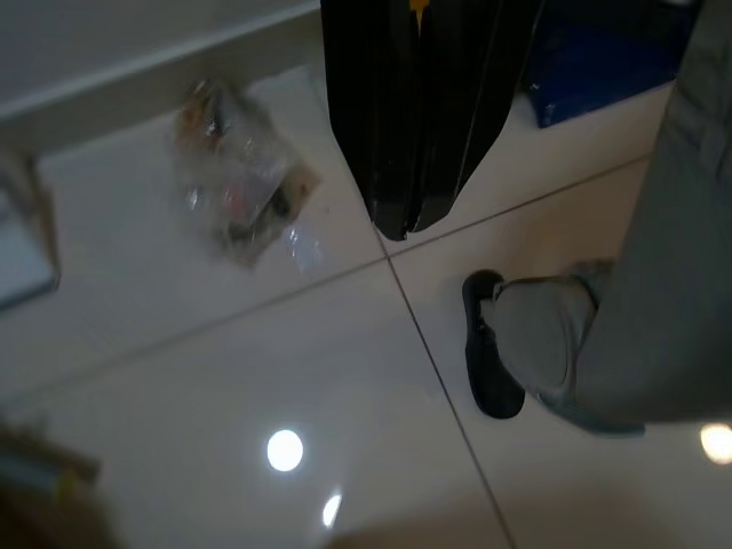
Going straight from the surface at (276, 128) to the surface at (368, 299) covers 262 millimeters.
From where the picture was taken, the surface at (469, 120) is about 72 millimeters away.
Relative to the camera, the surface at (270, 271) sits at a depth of 620 millimeters.
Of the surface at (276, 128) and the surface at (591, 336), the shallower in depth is the surface at (591, 336).
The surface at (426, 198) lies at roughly 83 millimeters from the camera.
